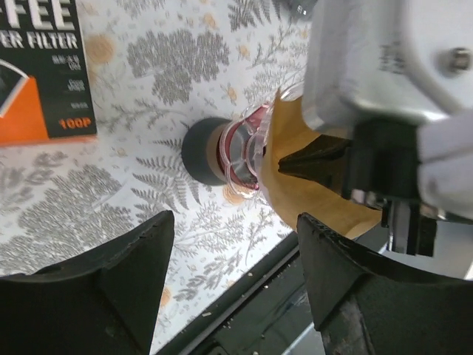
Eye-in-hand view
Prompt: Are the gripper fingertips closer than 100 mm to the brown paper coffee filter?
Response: Yes

